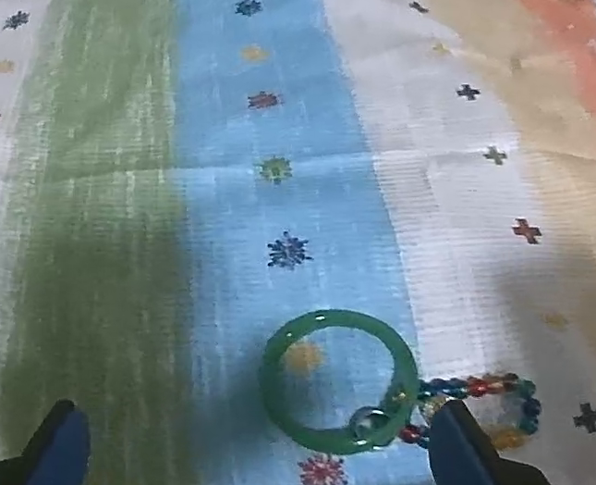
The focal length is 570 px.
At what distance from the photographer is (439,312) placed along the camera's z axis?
0.29 m

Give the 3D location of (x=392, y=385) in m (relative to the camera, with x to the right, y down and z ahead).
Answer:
(0.046, 0.068, 0.265)

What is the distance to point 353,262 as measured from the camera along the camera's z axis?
301 mm

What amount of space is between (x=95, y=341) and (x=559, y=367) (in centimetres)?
23.8

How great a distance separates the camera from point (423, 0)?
18.05 inches

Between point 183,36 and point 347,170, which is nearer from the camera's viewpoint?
point 347,170

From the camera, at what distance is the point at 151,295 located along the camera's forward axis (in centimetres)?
27.8

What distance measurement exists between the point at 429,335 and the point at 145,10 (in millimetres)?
325

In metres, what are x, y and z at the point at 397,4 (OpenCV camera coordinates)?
(0.087, -0.202, 0.449)

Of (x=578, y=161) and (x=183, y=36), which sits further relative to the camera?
(x=183, y=36)

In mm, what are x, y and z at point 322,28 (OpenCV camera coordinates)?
(21, -165, 417)

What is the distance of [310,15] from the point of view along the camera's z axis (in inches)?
16.76

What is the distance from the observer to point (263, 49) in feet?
1.30

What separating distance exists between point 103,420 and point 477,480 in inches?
7.52

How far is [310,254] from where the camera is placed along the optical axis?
0.992ft

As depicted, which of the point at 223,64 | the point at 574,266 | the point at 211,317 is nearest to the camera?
the point at 211,317

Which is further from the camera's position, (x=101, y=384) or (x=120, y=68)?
(x=120, y=68)

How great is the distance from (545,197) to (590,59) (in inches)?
7.98

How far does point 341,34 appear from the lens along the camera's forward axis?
1.359ft

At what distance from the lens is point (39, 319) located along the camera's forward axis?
0.26m

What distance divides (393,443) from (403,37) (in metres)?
0.31

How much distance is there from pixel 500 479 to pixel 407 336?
0.635ft

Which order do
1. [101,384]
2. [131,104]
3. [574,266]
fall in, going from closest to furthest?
[101,384] → [574,266] → [131,104]
